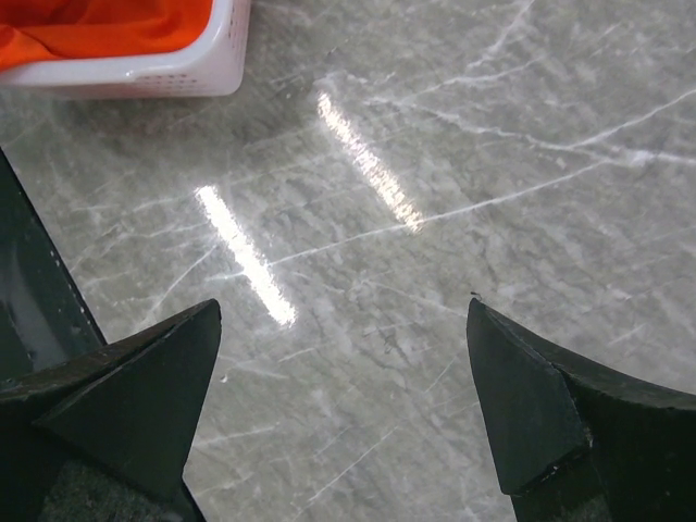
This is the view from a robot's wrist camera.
Question: Suppose the gripper slides to the right. Is it moving toward the basket at pixel column 207, row 67?
(a) Yes
(b) No
Answer: (b) No

Question: Quick one: left or right to back the gripper off from the cloth at pixel column 39, row 29?
(a) left
(b) right
Answer: (b) right

Question: With a forward move of 20 inches, do the fingertips end up short of where they'd be level with the basket at pixel column 207, row 67?
(a) No
(b) Yes
Answer: (a) No

